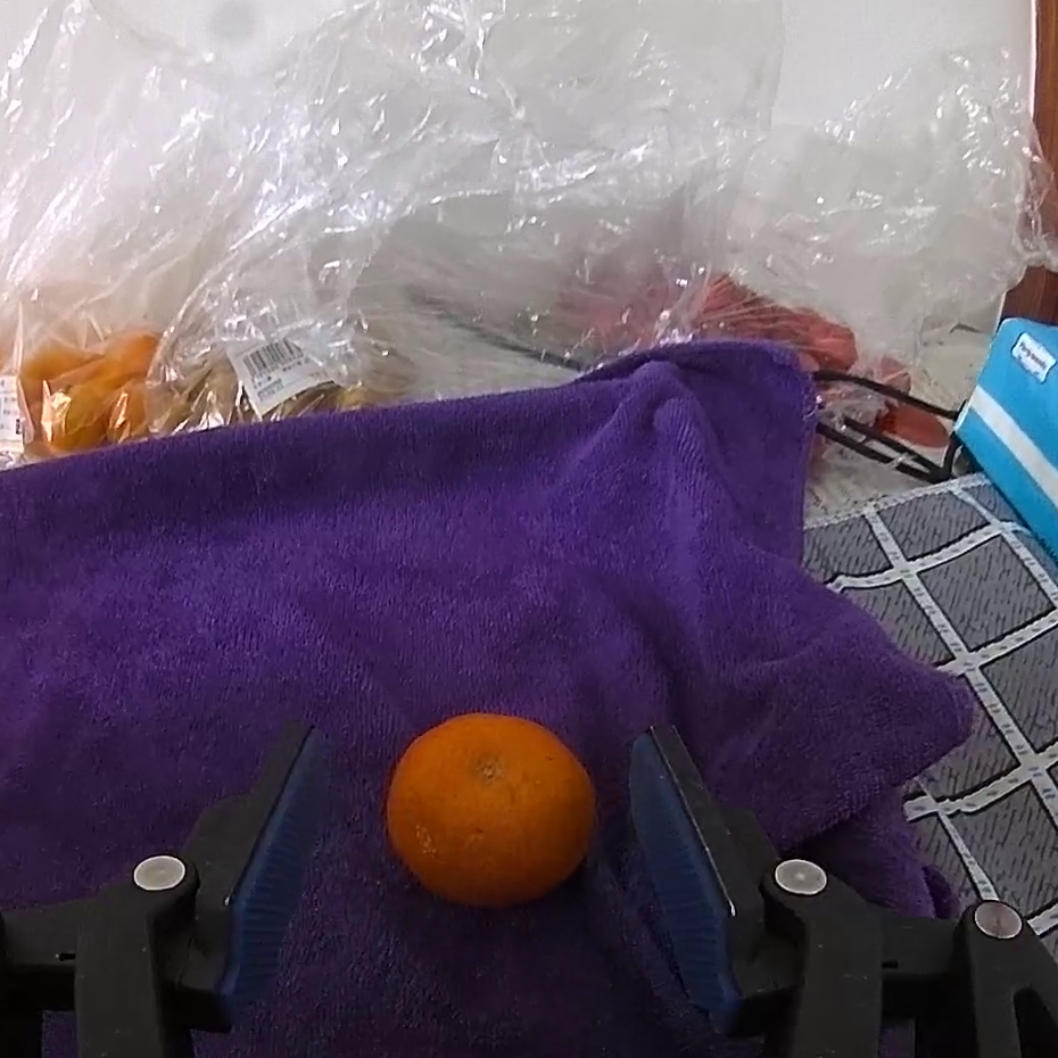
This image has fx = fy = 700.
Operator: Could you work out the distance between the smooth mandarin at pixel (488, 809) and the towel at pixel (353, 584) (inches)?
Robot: 4.0 in
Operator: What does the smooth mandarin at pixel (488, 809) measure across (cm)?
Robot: 4.1 cm
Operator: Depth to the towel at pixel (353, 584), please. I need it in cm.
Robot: 20.9 cm
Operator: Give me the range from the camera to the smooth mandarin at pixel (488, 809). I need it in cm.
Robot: 12.4 cm
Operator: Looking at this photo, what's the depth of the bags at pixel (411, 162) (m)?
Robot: 0.214 m
